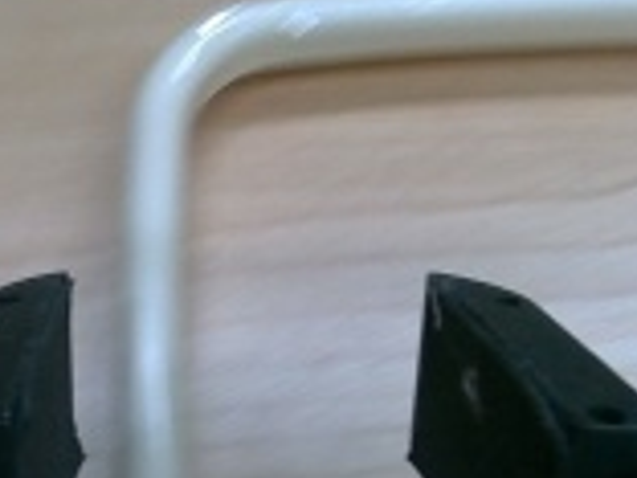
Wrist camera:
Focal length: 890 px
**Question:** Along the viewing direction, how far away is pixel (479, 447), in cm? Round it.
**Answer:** 9 centimeters

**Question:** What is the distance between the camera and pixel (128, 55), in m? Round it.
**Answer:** 0.17 meters

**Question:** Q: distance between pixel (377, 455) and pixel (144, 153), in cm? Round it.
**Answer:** 6 centimeters

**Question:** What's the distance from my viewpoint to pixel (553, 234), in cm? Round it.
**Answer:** 16 centimeters

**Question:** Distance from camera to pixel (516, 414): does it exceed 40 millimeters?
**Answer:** Yes

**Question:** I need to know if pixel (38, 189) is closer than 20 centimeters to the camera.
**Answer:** Yes

